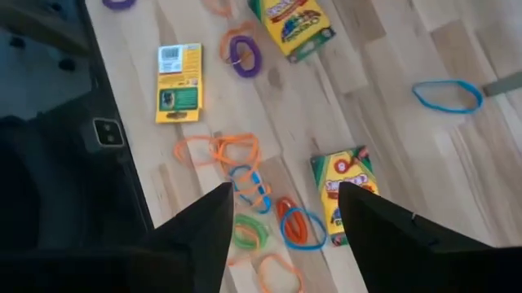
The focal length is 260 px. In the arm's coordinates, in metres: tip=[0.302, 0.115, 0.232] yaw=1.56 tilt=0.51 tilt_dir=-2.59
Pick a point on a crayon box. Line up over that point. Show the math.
Crayon box: pixel (339, 167)
Where the gripper would land: (327, 171)
Offset right in the image ≈ 0.015 m
Offset up in the image ≈ 0.005 m
Image right, in the arm's axes = (cos(yaw), sin(yaw)) = (cos(1.56), sin(1.56)) = (0.011, 1.000)
Image up, in the arm's axes = (-sin(yaw), cos(yaw)) = (-1.000, 0.011)
Move = offset right × image right + offset up × image up = 0.015 × (0.011, 1.000) + 0.005 × (-1.000, 0.011) = (-0.005, 0.015) m
Goal = tip + move = (0.302, 0.115) + (-0.005, 0.015) = (0.297, 0.130) m
Distance to move = √((-0.005)² + 0.015²) = 0.016 m
Lined up before moving (within 0.02 m)? 0.016 < 0.02, so yes
